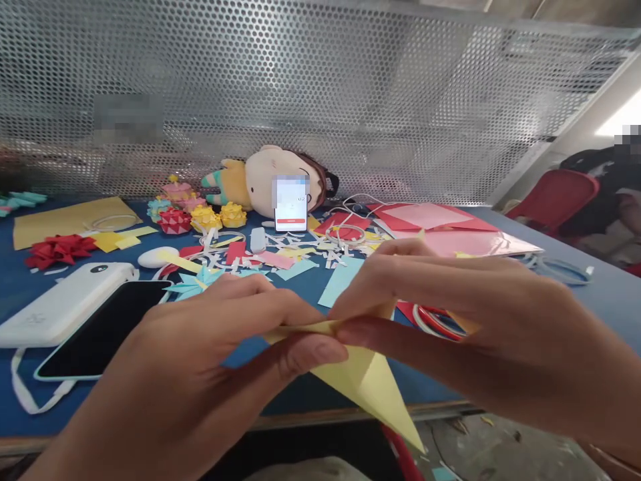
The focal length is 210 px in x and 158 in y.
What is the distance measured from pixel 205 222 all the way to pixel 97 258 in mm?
197

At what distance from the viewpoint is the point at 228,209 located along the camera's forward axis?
45.8 cm

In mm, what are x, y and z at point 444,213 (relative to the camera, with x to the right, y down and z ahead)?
(365, -107, 656)

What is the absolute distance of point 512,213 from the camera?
215.2 centimetres

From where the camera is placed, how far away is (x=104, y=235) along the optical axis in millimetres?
400

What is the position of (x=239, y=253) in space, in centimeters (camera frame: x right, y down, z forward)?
(-15.5, 3.4, 39.0)

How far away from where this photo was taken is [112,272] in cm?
29.2

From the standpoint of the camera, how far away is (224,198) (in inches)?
20.57

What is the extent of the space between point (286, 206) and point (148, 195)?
1.552 ft

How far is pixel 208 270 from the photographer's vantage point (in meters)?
0.335

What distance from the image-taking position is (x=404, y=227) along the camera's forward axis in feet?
1.775

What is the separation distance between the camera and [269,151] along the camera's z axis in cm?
45.0

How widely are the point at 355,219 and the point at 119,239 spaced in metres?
0.526

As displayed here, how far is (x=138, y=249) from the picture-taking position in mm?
378

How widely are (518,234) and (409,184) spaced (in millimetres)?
324

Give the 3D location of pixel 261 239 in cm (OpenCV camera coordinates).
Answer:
(-12.3, -0.2, 42.6)
